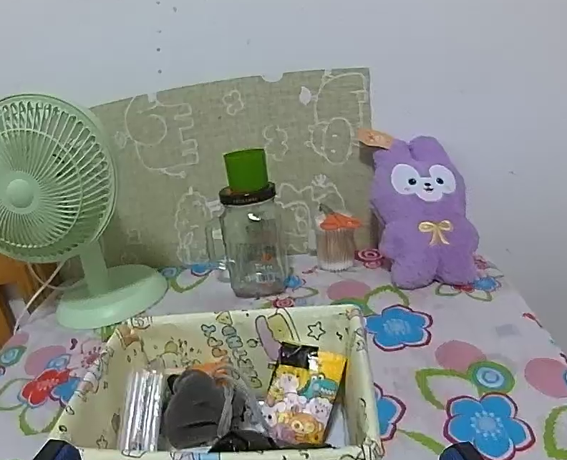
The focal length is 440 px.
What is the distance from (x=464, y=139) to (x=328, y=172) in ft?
0.726

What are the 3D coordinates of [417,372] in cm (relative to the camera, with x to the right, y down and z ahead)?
(13.0, 13.1, 39.1)

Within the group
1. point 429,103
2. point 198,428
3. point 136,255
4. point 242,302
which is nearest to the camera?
point 198,428

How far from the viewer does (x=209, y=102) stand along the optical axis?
2.083ft

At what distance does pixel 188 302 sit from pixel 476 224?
0.471 meters

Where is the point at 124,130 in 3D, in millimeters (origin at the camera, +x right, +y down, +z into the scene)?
(-242, -163, 647)

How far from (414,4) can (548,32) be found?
230 millimetres

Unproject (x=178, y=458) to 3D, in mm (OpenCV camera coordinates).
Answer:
(-53, 114, 197)

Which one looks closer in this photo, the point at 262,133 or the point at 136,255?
the point at 262,133

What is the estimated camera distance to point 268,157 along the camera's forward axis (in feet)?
2.168

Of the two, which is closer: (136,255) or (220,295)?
(220,295)

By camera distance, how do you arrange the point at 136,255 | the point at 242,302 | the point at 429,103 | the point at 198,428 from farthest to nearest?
the point at 136,255 → the point at 429,103 → the point at 242,302 → the point at 198,428

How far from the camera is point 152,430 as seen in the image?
0.266 metres

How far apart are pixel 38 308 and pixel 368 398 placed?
592 millimetres

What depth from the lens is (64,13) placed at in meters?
0.577

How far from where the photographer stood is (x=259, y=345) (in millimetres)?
340

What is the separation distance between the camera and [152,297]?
59.7cm

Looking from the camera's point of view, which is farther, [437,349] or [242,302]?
[242,302]

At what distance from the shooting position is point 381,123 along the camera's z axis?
640 mm

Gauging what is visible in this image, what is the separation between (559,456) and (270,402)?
9.39 inches

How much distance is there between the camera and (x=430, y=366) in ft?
1.303

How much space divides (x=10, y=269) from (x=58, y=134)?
38.2 centimetres

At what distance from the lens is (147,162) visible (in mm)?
664
